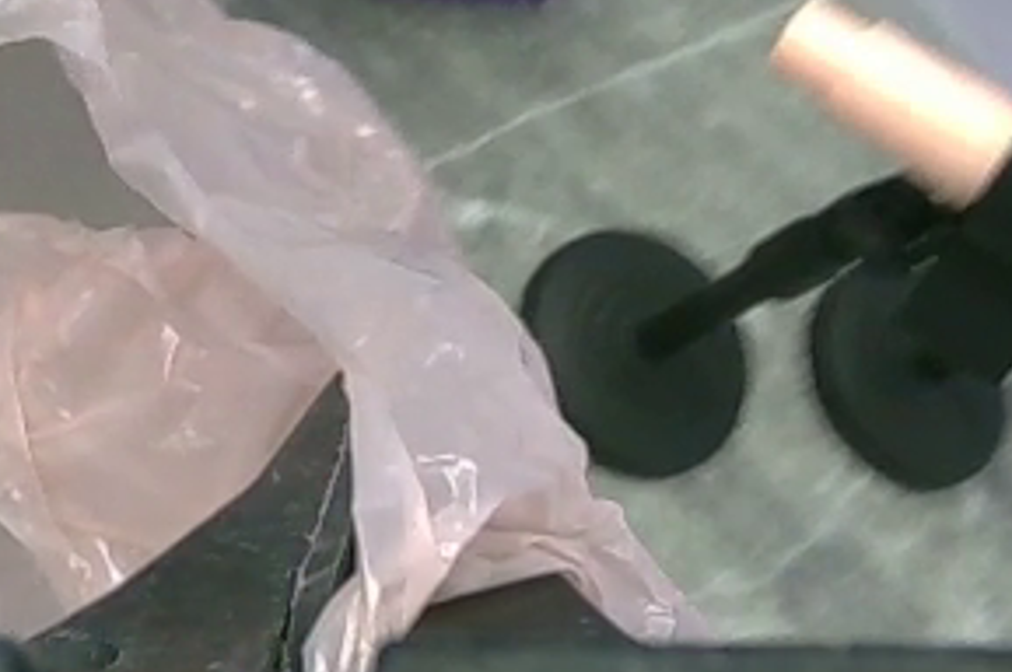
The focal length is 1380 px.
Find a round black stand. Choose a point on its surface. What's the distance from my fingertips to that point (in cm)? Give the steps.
Where the fingertips would meet: at (383, 405), depth ≈ 14.9 cm
Round black stand: at (653, 418), depth ≈ 57.7 cm
Forward = object depth - fingertip depth = 57.7 - 14.9 = 42.8 cm
Right of the fingertips ≈ 9.7 cm
Down from the fingertips ≈ 5.9 cm
Distance = √(forward² + right² + down²) = √(42.8² + 9.7² + 5.9²) = 44.3 cm
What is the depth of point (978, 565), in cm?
62.8
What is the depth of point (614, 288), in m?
0.592
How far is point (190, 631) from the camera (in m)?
0.079
